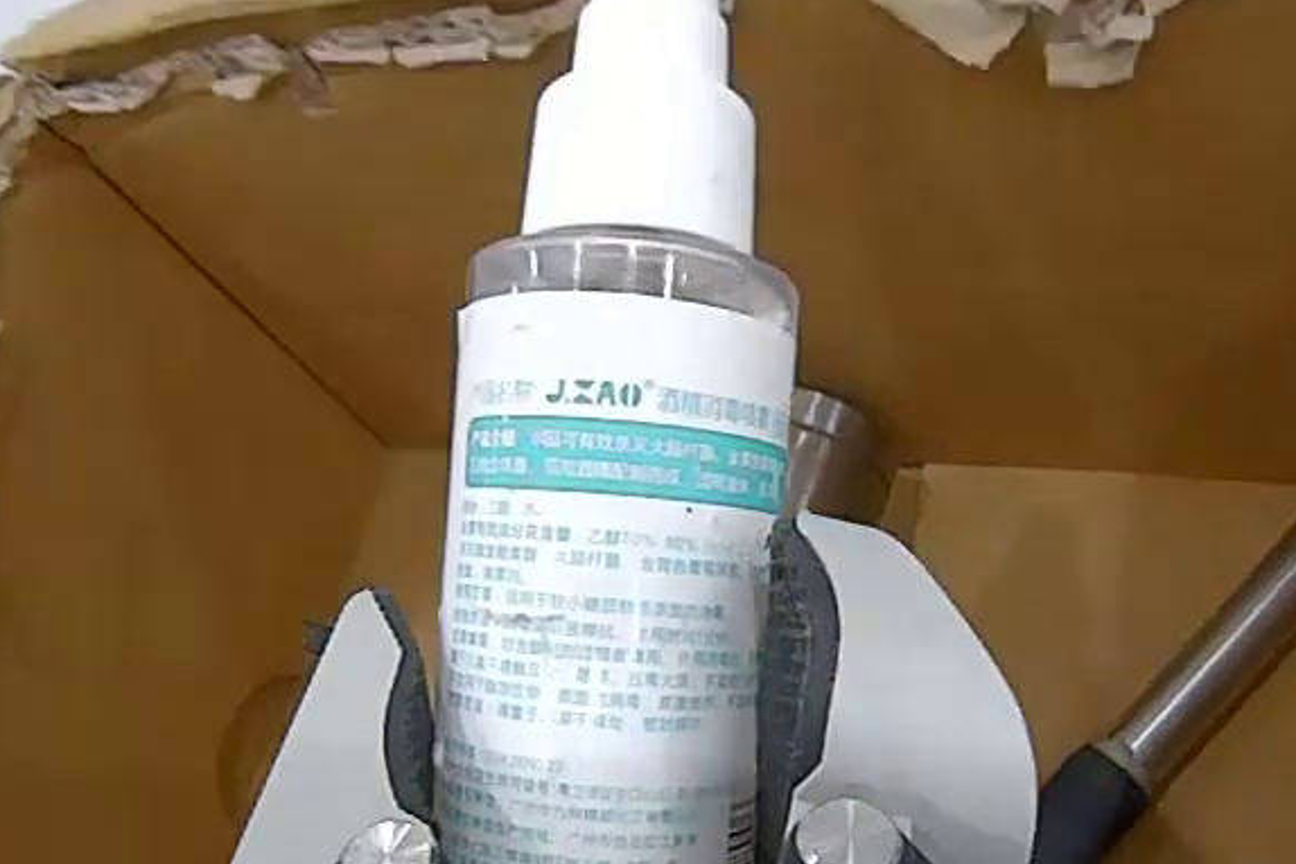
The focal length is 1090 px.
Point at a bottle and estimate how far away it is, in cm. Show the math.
Pixel: (626, 341)
Opposite edges: (450, 485), (779, 506)
Size in pixels = sqrt((779 - 450)^2 + (506 - 485)^2) = 330 px
Real size: about 3.5 cm
Depth = focal length * real size / size in pixels = 1090 * 3.5 / 330 = 11.6 cm
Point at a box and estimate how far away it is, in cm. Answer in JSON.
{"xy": [1249, 86], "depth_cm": 16.6}
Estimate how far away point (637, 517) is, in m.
0.109
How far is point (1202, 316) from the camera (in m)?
0.216
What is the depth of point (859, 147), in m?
0.198
